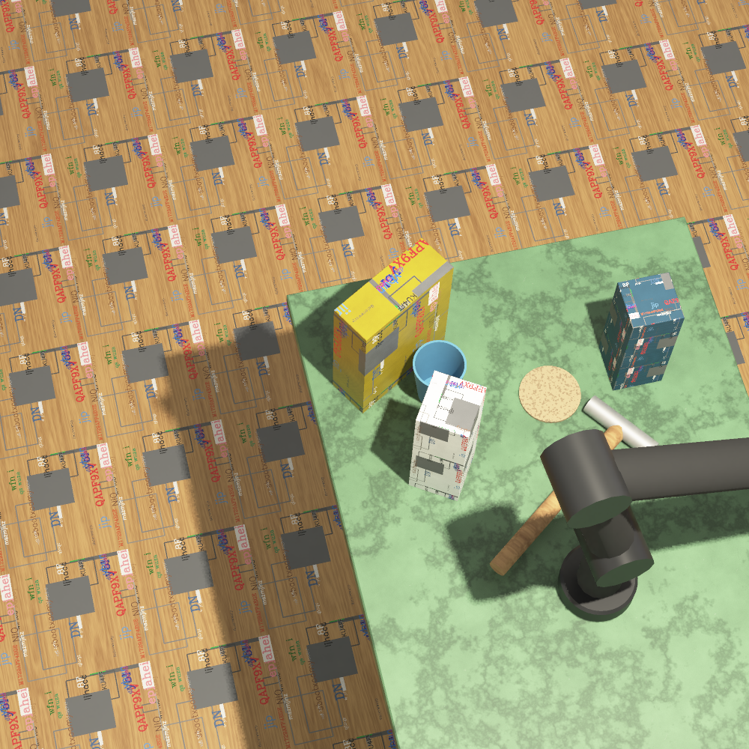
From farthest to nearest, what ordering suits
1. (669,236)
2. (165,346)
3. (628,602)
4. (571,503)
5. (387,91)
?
1. (387,91)
2. (165,346)
3. (669,236)
4. (628,602)
5. (571,503)

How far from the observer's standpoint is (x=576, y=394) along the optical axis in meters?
2.662

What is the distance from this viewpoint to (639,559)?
235.4 centimetres

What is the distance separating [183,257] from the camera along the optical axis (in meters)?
3.655

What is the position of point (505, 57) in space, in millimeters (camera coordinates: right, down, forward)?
(263, -639, 3874)

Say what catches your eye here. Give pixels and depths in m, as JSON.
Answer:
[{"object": "hammer", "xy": [550, 505], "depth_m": 2.566}, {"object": "coaster", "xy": [550, 394], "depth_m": 2.661}]

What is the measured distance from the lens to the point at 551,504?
256.6 centimetres

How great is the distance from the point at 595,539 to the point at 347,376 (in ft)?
1.538

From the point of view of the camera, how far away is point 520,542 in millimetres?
2542

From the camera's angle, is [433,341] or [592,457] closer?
[592,457]

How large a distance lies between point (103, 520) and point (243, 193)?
718 millimetres

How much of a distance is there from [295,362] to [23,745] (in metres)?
0.851

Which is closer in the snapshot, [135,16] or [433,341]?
[433,341]

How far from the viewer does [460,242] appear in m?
3.685

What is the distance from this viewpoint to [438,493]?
8.504 ft

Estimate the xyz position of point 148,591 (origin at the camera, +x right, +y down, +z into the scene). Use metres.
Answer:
(-0.395, 0.379, 3.363)

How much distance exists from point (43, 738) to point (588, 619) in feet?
3.764

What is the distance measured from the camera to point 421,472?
2.547 metres
